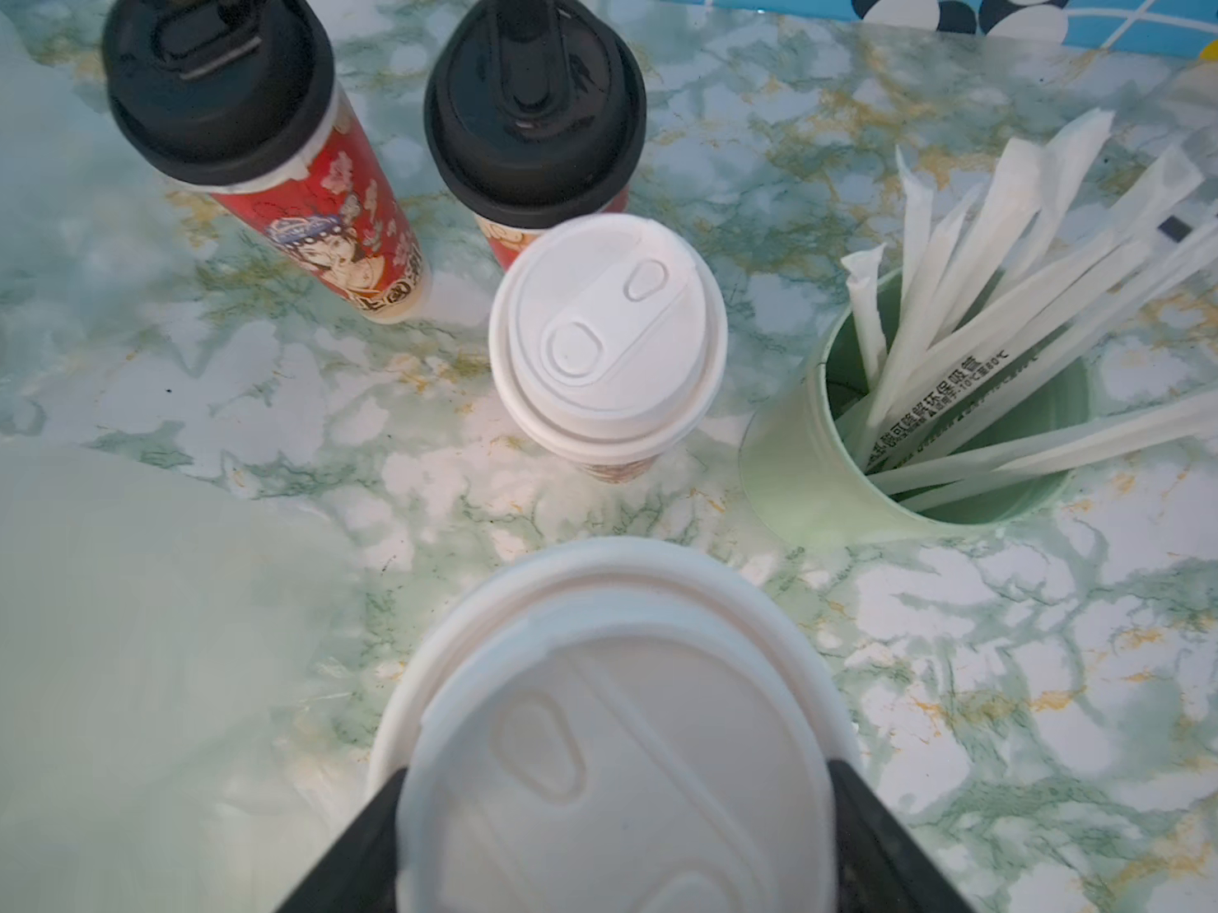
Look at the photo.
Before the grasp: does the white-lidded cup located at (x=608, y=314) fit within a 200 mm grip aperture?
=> yes
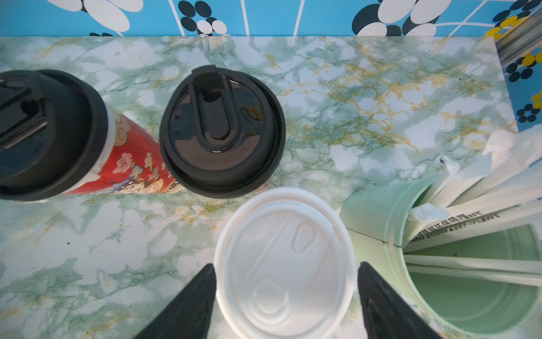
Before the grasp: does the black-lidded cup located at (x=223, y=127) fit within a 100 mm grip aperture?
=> yes
